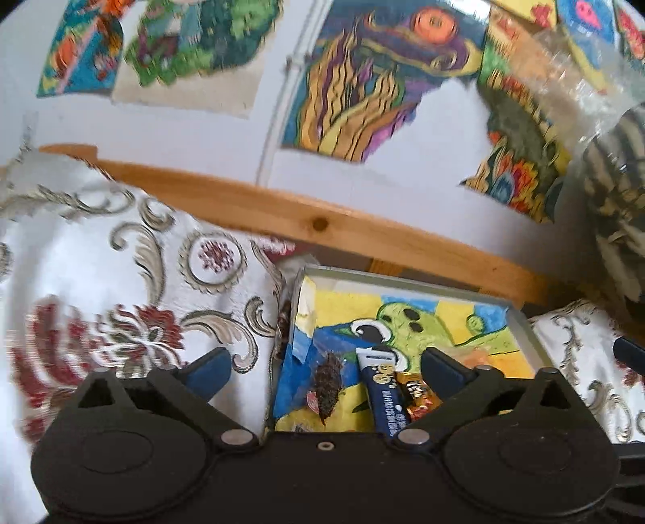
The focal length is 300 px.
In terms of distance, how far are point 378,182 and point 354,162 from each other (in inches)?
1.87

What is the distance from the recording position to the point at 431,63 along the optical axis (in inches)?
14.12

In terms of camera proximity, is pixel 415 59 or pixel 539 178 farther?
pixel 539 178

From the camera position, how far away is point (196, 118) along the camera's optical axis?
37.4cm

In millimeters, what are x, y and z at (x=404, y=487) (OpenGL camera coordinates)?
(14, -39, -44)

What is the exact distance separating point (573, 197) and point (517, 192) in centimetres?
16.9

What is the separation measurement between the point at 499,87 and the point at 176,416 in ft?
1.866

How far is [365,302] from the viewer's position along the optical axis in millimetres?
395

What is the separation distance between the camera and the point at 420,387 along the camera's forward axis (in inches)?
10.72

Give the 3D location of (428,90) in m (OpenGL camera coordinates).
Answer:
(0.156, 0.287, -0.378)

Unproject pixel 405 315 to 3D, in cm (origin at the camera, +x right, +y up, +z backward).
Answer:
(10.6, -5.1, -39.1)

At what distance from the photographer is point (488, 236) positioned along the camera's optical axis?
476 mm

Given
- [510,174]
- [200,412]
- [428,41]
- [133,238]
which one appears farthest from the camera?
[510,174]

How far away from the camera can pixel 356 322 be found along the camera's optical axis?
1.197ft

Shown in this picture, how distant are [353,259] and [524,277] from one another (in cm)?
30.5

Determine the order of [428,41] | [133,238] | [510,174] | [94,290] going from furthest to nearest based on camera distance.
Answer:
[510,174] > [428,41] > [133,238] > [94,290]

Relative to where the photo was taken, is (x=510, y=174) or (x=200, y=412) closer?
(x=200, y=412)

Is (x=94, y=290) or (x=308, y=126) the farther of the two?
(x=308, y=126)

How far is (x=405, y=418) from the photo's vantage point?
22.8 cm

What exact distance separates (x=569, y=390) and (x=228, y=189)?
1.258ft

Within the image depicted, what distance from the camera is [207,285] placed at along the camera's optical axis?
0.244 metres

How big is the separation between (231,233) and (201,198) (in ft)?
0.292

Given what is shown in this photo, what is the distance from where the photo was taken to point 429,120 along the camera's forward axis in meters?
0.398
